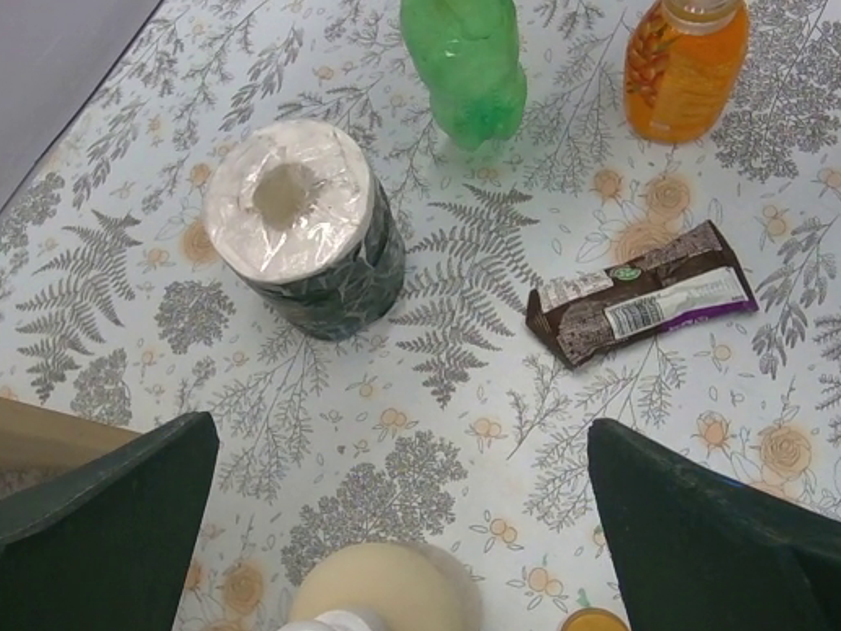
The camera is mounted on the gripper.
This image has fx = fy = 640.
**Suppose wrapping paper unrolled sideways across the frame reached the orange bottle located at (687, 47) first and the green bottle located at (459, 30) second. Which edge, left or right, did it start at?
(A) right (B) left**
(A) right

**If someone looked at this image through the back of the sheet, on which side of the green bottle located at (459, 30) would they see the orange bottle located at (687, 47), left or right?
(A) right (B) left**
(B) left

